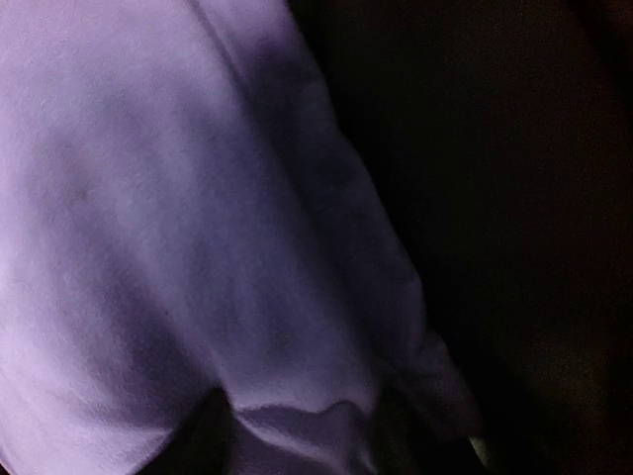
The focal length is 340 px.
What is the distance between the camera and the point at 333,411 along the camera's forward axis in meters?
0.089

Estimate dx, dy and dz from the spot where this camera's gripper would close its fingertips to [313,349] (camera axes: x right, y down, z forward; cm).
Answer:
(0.2, -2.1, -0.6)

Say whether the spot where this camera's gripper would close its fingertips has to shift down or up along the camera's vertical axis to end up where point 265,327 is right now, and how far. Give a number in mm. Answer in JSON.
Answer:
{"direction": "up", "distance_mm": 28}

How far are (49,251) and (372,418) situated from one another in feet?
0.350

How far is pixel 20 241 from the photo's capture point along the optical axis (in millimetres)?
76

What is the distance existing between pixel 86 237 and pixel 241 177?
1.89 inches

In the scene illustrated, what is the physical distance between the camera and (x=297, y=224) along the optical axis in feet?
0.282

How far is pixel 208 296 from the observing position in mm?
85

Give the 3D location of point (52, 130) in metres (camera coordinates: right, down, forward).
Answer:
(-0.075, -0.030, 0.077)

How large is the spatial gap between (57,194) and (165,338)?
52 mm

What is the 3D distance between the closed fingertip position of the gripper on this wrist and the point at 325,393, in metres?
0.011

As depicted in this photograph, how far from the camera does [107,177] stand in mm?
81

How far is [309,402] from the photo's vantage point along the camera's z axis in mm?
88

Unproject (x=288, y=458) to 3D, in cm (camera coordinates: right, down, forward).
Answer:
(-0.6, 6.8, 8.7)

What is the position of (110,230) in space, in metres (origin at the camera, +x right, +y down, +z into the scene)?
(-0.054, -0.001, 0.082)

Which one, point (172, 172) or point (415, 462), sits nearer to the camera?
point (415, 462)

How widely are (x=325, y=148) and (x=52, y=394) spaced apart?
12.4 cm

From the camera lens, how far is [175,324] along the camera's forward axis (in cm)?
8.4

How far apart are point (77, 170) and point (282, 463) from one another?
0.106 m

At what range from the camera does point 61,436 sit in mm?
90

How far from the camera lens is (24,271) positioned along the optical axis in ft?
0.254

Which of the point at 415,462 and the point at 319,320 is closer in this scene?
the point at 415,462

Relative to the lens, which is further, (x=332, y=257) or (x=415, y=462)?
(x=332, y=257)

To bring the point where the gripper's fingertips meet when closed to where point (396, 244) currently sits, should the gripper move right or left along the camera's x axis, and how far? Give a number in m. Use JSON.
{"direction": "right", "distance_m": 0.024}
